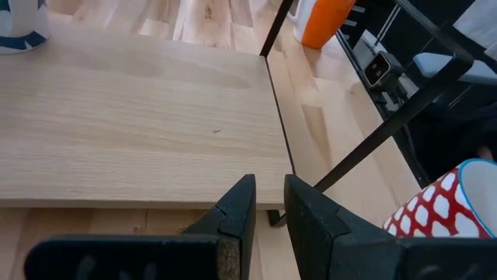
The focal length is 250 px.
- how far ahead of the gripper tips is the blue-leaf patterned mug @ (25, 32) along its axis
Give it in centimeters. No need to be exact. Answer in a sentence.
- The along-axis distance from the fingertips to the blue-leaf patterned mug @ (25, 32) works out to 14 centimeters.
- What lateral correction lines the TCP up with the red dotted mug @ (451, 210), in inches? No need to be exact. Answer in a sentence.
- For the fingers to line up with the red dotted mug @ (451, 210), the hand should shift 5 inches right.
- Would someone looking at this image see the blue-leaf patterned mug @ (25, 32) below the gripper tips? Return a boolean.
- False.
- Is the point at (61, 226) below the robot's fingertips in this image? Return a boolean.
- True.
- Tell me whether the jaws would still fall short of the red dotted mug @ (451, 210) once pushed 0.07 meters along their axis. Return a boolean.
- false
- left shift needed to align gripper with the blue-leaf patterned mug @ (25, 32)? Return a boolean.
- true
